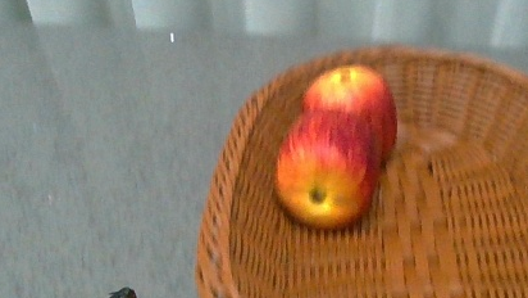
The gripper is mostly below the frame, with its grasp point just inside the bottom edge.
Question: Does the apple @ <330, 149> lie closer than 33 centimeters to the tips of the claw? Yes or no?
Answer: Yes.

